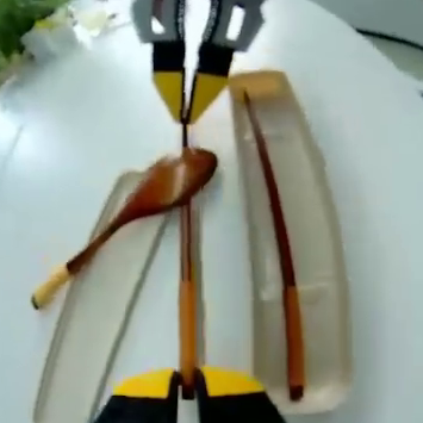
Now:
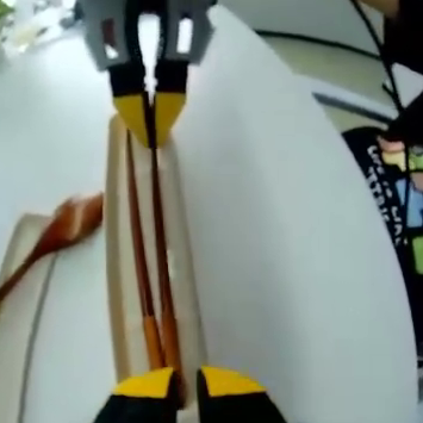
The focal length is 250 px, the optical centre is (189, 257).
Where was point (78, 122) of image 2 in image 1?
hidden
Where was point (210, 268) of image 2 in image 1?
[347, 243]
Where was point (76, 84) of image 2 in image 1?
hidden
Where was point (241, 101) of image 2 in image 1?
[348, 80]
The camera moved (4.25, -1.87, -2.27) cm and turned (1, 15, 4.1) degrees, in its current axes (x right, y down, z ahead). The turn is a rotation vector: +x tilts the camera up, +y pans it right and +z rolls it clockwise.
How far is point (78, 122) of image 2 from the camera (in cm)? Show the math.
Same point in image 1: hidden, so can't triangulate
Estimated depth ≈ 22.6 cm
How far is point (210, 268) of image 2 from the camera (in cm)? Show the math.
Same point in image 1: (347, 243)
Lens distortion: too large to triangulate
Estimated depth ≈ 16.8 cm
